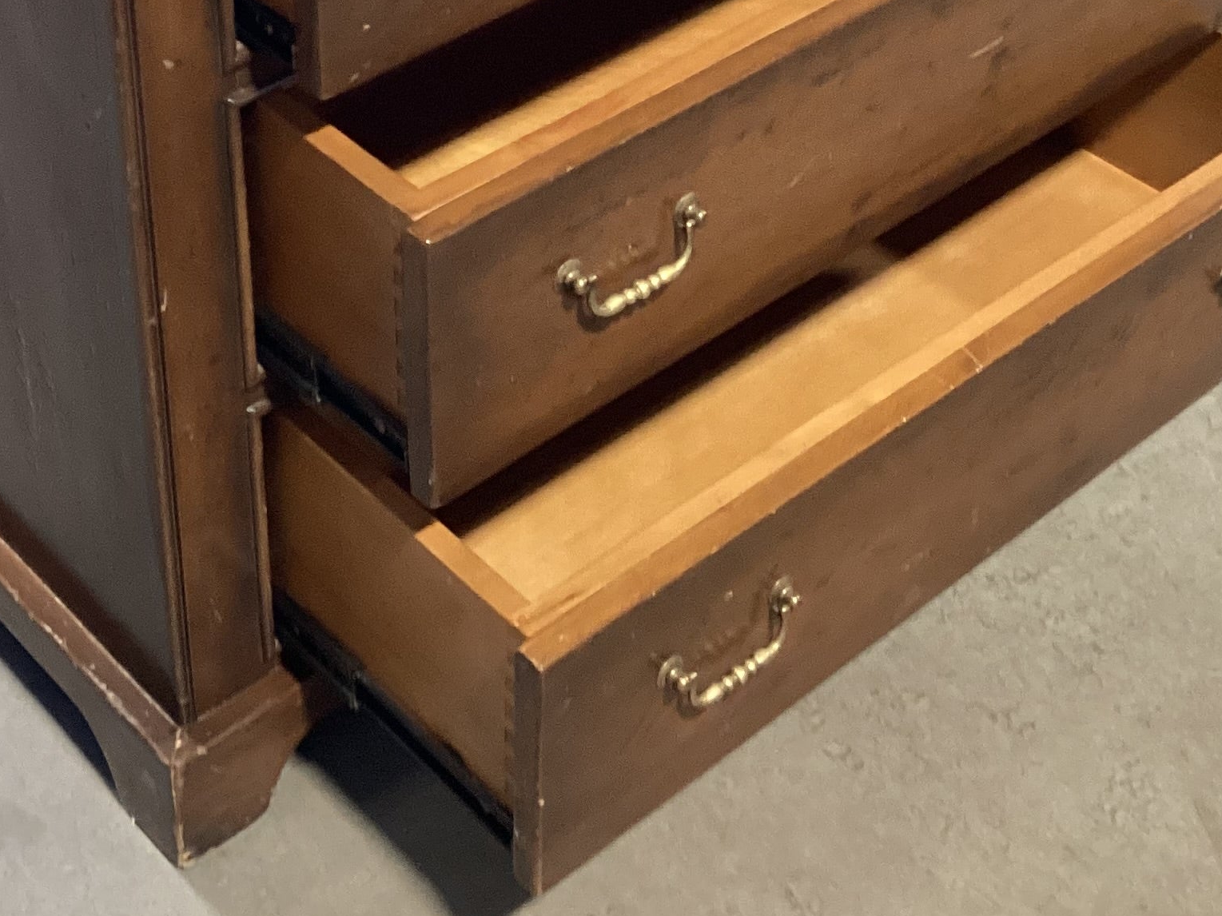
What distance separates the drawer runner near (384, 710) from the camera? Answer: 199 centimeters.
